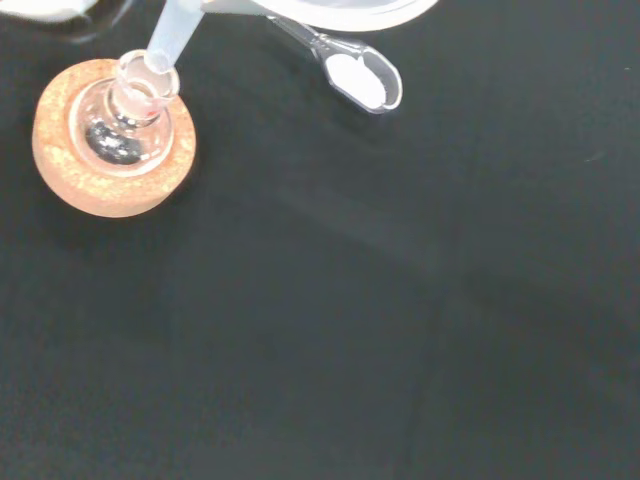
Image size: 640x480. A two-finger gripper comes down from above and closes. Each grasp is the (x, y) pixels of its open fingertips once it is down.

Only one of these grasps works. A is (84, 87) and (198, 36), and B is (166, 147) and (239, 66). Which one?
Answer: A

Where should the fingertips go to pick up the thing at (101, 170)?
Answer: [[115, 40], [192, 88]]

